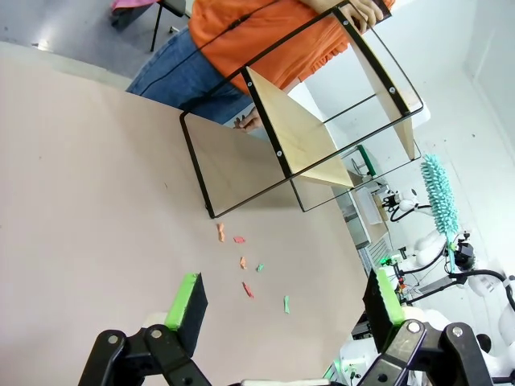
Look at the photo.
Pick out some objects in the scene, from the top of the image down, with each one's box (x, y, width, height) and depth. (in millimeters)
- orange plastic piece: [216, 223, 9, 19], 486 mm
- green plastic piece: [377, 269, 29, 58], 105 mm

